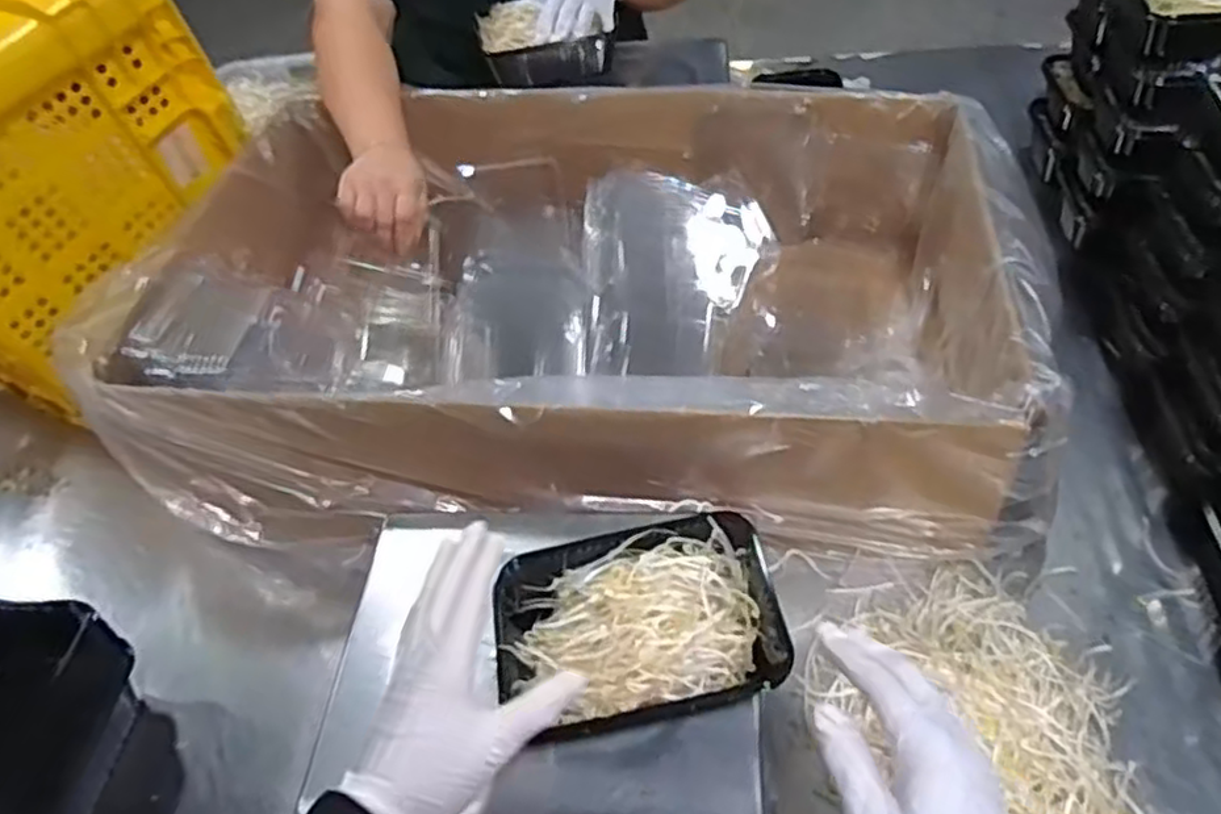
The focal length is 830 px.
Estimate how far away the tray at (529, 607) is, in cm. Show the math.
Endpoints: (496, 662), (778, 599)
Actual size ≈ 19.2 cm
Apparent size = √((778 − 496)² + (662 − 599)²) = 289 px
Distance from the camera = focal length × actual size ÷ apparent size = 830 × 19.2 ÷ 289 = 55.1 cm
